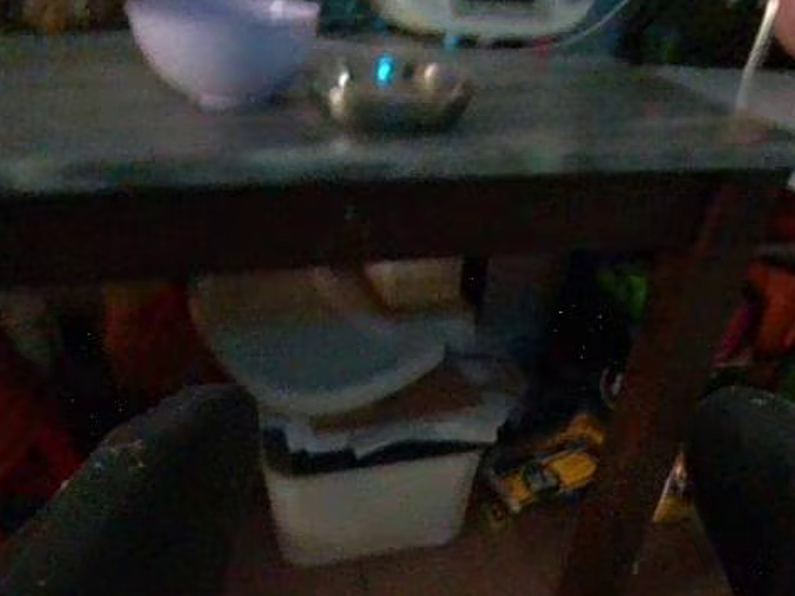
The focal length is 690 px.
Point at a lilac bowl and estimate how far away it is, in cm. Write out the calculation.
Location: (219, 47)
Opposite edges: (141, 49), (307, 53)
Size in the image = sqrt((307 - 141)^2 + (53 - 49)^2) = 166 px
Real size: about 11.7 cm
Distance from the camera = focal length * real size / size in the image = 690 * 11.7 / 166 = 48.6 cm
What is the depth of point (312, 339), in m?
0.97
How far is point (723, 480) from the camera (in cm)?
9.0
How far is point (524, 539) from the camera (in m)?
1.07
